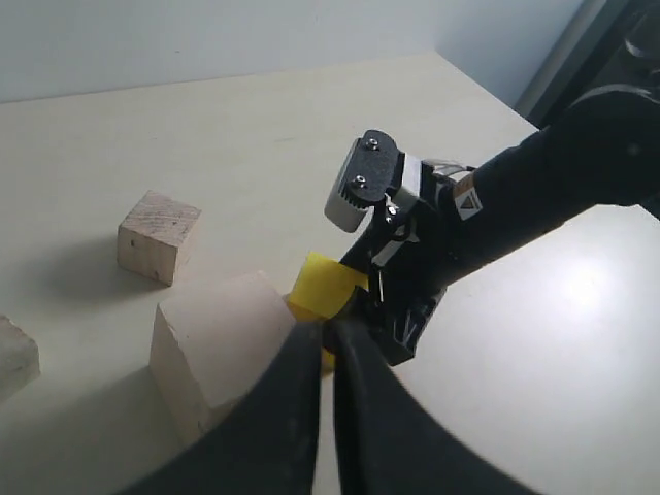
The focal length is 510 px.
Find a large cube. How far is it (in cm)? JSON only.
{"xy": [211, 339], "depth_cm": 32.0}
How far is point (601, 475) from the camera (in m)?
0.434
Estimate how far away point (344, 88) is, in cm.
78.9
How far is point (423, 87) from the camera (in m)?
0.879
